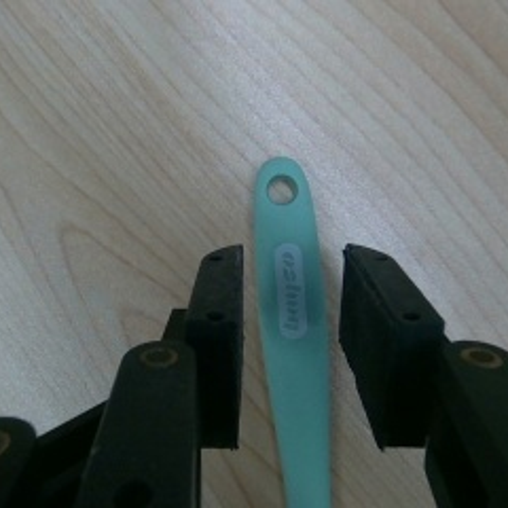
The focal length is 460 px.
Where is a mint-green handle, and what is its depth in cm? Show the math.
Location: (288, 261)
Endpoints: (261, 336), (326, 330)
Size in pixels = sqrt((326 - 261)^2 + (336 - 330)^2) = 65 px
True size: about 1.5 cm
Depth = focal length * true size / size in pixels = 460 * 1.5 / 65 = 10.6 cm
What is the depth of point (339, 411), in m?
0.123
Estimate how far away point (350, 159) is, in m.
0.126
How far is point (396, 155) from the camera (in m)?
0.126
